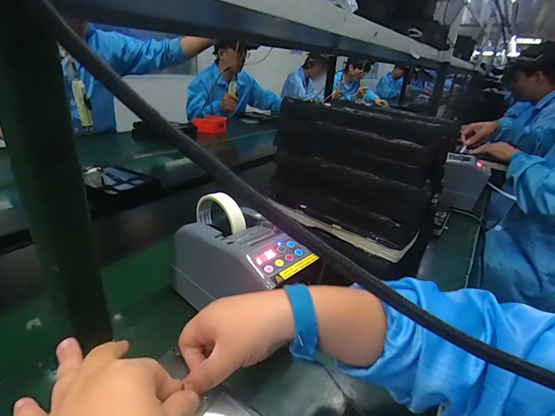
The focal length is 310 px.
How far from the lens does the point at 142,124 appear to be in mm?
1417

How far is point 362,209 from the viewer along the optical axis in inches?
19.06

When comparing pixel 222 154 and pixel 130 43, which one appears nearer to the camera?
pixel 130 43

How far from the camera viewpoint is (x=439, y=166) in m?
0.593

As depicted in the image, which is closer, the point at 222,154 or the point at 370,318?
the point at 370,318

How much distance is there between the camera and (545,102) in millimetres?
1312

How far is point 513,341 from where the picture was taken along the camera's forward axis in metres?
0.240

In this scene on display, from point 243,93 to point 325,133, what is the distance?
1.820 m

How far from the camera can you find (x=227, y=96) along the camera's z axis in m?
1.733

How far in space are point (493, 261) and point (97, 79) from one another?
157.4 cm

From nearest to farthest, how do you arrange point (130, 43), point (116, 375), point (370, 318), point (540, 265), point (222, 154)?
point (116, 375)
point (370, 318)
point (540, 265)
point (130, 43)
point (222, 154)

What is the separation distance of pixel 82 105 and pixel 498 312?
123.2 cm

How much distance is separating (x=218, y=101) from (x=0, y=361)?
1.669 m

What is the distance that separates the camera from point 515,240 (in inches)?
40.99

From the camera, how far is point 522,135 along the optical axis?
3.902ft

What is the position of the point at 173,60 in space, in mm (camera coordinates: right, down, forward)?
(-470, -668, 1417)

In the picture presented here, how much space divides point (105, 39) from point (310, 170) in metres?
1.243

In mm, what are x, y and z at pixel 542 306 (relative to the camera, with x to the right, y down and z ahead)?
(775, 288, 915)

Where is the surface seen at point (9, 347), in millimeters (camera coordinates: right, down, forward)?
(-328, 171, 384)

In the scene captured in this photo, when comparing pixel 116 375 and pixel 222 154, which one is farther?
pixel 222 154

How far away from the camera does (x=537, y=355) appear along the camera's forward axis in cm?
22.3

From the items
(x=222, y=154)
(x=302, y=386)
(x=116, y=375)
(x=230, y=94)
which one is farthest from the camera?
(x=222, y=154)

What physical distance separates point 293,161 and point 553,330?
37.6 centimetres
